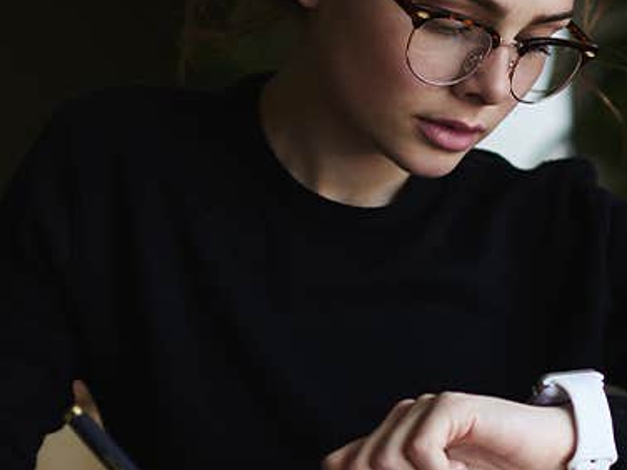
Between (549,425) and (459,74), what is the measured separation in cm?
27

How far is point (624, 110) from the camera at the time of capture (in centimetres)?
384

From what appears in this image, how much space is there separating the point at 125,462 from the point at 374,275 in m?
0.29

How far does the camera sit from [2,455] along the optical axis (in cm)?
126

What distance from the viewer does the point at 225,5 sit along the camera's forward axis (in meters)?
1.52

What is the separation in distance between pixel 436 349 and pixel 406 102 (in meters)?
0.20

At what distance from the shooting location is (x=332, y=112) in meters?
1.37

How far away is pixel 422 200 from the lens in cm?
138

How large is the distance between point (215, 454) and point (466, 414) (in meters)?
0.34

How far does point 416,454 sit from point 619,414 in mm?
172

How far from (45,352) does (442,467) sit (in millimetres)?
428

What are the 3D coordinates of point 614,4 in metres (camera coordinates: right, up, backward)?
(0.64, 0.49, -3.93)

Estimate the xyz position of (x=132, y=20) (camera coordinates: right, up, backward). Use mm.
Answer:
(-935, 1110, -9652)

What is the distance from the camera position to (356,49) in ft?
4.11

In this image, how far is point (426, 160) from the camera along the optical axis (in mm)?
1247

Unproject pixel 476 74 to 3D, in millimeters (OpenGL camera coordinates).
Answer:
(106, 105, -1209)

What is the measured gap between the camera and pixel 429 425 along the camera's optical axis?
3.23 ft

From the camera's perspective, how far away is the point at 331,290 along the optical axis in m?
1.33
